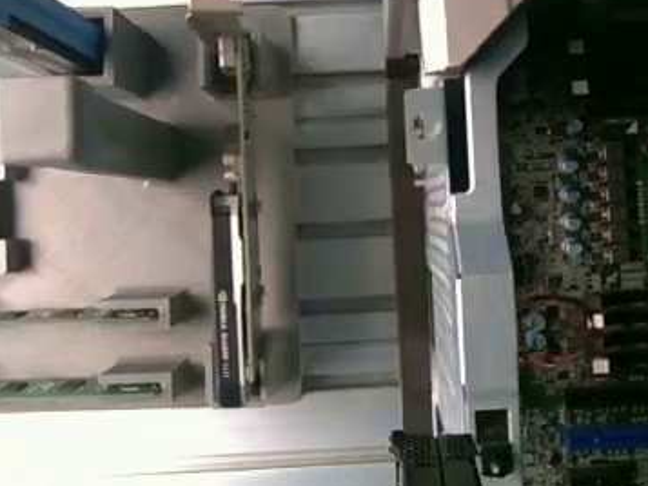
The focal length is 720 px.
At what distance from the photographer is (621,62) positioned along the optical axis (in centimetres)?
34.3

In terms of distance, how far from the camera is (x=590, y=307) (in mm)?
336

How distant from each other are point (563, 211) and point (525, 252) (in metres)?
0.03

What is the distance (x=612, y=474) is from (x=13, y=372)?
0.31 m

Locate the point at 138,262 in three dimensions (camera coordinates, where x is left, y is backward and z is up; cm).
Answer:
(9.4, -38.1, -0.9)

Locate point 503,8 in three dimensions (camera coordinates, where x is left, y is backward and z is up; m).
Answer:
(-0.054, -0.207, 0.071)

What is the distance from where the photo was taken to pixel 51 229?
38.5 centimetres

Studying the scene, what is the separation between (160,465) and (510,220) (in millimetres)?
222

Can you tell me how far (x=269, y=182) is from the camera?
38.0cm

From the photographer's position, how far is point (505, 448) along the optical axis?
212 millimetres

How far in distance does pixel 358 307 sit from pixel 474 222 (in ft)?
0.54

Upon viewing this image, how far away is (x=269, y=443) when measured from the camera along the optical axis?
387 mm

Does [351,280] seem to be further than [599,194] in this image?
Yes

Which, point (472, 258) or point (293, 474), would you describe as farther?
point (293, 474)

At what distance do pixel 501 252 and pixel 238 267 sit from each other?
0.13m

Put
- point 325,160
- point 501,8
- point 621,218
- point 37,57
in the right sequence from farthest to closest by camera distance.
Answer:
point 325,160, point 621,218, point 37,57, point 501,8

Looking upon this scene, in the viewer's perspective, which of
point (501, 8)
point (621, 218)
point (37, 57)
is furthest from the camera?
point (621, 218)

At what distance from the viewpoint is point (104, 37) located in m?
0.34

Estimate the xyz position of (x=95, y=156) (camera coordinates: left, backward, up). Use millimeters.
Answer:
(81, -264, 31)

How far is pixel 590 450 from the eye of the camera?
0.36 meters

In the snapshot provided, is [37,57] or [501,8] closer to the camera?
[501,8]

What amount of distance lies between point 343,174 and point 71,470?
210mm

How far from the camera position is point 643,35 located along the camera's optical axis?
1.121ft
